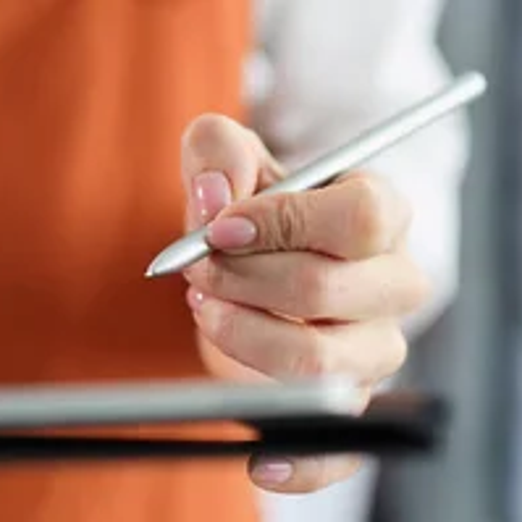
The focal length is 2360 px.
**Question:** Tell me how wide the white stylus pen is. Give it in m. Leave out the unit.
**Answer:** 0.007

